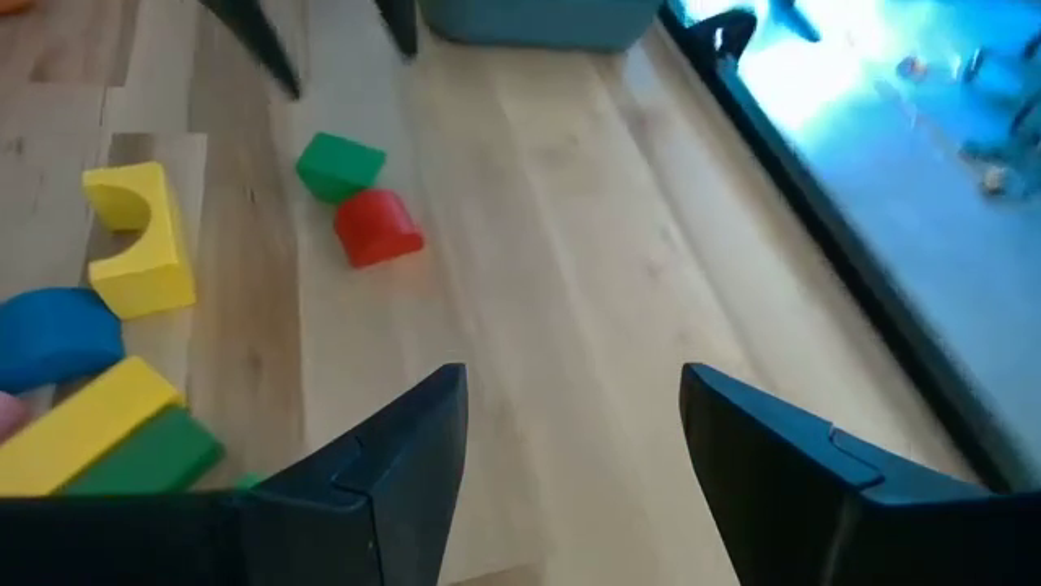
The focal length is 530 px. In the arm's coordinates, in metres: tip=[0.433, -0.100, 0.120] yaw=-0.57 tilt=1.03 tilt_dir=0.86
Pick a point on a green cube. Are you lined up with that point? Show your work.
Green cube: pixel (342, 163)
Spot straight below the gripper: (485, 532)
Error right in the image: about -0.087 m
Error up in the image: about 0.166 m
Image right, in the arm's axes = (cos(yaw), sin(yaw)) = (cos(-0.57), sin(-0.57)) = (0.842, -0.540)
Image up, in the arm's axes = (-sin(yaw), cos(yaw)) = (0.540, 0.842)
Move = error right * image right + error up * image up = -0.087 * (0.842, -0.540) + 0.166 * (0.540, 0.842) = (0.016, 0.187) m
Target = tip + move = (0.433, -0.100) + (0.016, 0.187) = (0.449, 0.087) m
Distance to move = sqrt(0.016^2 + 0.187^2) = 0.188 m
Lined up (within 0.02 m)? 0.188 >= 0.02, so no
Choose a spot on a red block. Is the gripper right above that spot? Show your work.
Red block: pixel (378, 230)
Spot straight below the gripper: (485, 532)
Error right in the image: about -0.063 m
Error up in the image: about 0.128 m
Image right, in the arm's axes = (cos(yaw), sin(yaw)) = (cos(-0.57), sin(-0.57)) = (0.842, -0.540)
Image up, in the arm's axes = (-sin(yaw), cos(yaw)) = (0.540, 0.842)
Move = error right * image right + error up * image up = -0.063 * (0.842, -0.540) + 0.128 * (0.540, 0.842) = (0.016, 0.142) m
Target = tip + move = (0.433, -0.100) + (0.016, 0.142) = (0.449, 0.042) m
Distance to move = sqrt(0.016^2 + 0.142^2) = 0.143 m
Lined up (within 0.02 m)? 0.143 >= 0.02, so no
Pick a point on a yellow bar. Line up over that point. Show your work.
Yellow bar: pixel (91, 422)
Spot straight below the gripper: (485, 532)
Error right in the image: about -0.143 m
Error up in the image: about 0.023 m
Image right, in the arm's axes = (cos(yaw), sin(yaw)) = (cos(-0.57), sin(-0.57)) = (0.842, -0.540)
Image up, in the arm's axes = (-sin(yaw), cos(yaw)) = (0.540, 0.842)
Move = error right * image right + error up * image up = -0.143 * (0.842, -0.540) + 0.023 * (0.540, 0.842) = (-0.108, 0.097) m
Target = tip + move = (0.433, -0.100) + (-0.108, 0.097) = (0.325, -0.003) m
Distance to move = sqrt((-0.108)^2 + 0.097^2) = 0.145 m
Lined up already (within 0.02 m)? 0.145 >= 0.02, so no
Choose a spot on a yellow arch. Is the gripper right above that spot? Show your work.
Yellow arch: pixel (142, 282)
Spot straight below the gripper: (485, 532)
Error right in the image: about -0.147 m
Error up in the image: about 0.079 m
Image right, in the arm's axes = (cos(yaw), sin(yaw)) = (cos(-0.57), sin(-0.57)) = (0.842, -0.540)
Image up, in the arm's axes = (-sin(yaw), cos(yaw)) = (0.540, 0.842)
Move = error right * image right + error up * image up = -0.147 * (0.842, -0.540) + 0.079 * (0.540, 0.842) = (-0.081, 0.146) m
Target = tip + move = (0.433, -0.100) + (-0.081, 0.146) = (0.352, 0.046) m
Distance to move = sqrt((-0.081)^2 + 0.146^2) = 0.167 m
Lined up (within 0.02 m)? 0.167 >= 0.02, so no
